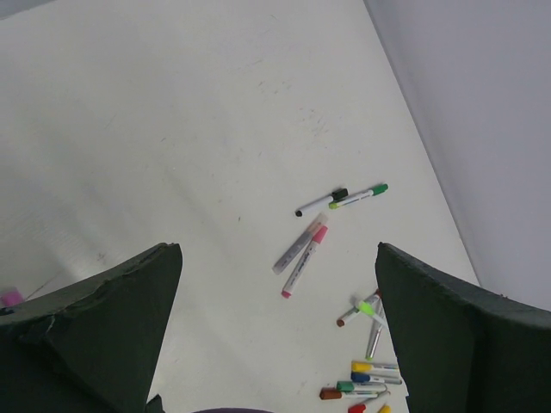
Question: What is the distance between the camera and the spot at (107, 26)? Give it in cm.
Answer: 34.5 centimetres.

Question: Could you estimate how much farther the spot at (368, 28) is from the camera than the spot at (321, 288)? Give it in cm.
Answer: 7.8 centimetres.

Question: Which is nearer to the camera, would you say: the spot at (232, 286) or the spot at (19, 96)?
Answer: The spot at (19, 96).

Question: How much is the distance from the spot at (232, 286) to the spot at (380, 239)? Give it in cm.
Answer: 30.3 centimetres.

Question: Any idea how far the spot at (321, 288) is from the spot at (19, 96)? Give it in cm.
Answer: 43.2 centimetres.

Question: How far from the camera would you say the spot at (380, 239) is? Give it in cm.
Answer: 60.3 centimetres.

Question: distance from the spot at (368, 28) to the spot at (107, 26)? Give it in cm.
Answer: 44.2 centimetres.

